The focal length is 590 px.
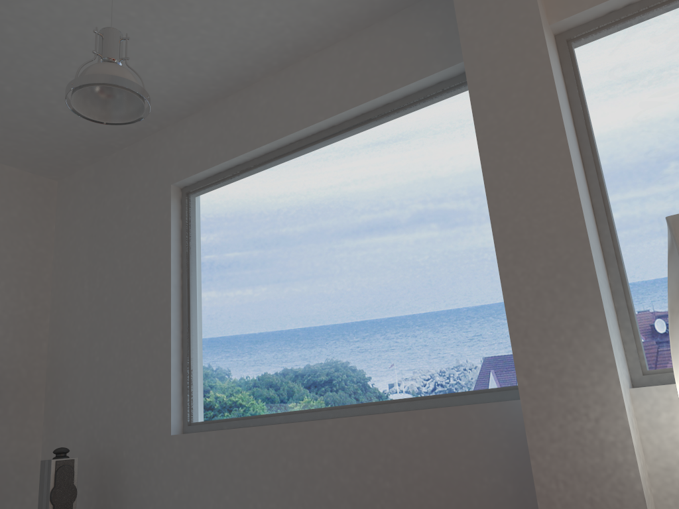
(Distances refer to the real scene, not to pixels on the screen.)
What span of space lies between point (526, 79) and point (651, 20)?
0.69m

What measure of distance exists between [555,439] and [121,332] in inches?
126

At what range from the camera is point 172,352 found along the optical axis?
13.3 feet

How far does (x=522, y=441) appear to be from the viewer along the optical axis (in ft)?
8.68

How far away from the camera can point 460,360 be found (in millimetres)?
3018

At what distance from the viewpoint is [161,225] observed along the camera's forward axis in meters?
4.37

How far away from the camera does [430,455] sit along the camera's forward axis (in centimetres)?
287

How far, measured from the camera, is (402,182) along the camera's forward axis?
11.2ft

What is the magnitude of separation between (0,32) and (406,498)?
11.2 ft

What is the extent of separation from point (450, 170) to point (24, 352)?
368 centimetres

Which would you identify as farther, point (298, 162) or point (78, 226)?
point (78, 226)

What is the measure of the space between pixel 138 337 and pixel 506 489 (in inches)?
109

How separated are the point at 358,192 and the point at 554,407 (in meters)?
1.73

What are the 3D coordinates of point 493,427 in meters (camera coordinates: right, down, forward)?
(0.72, 0.81, 2.73)

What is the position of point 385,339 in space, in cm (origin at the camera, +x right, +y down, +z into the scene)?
(26, 48, 328)

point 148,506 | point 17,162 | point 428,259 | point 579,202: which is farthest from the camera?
point 17,162

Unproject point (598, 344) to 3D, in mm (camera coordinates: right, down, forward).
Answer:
(1042, 364, 2366)

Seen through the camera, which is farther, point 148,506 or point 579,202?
point 148,506

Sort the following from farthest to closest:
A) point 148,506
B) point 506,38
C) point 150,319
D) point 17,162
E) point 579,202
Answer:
point 17,162
point 150,319
point 148,506
point 506,38
point 579,202

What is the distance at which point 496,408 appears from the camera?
2.74m

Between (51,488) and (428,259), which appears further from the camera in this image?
(51,488)

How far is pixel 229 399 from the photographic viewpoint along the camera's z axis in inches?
151

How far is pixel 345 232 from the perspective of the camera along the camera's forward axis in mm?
3579
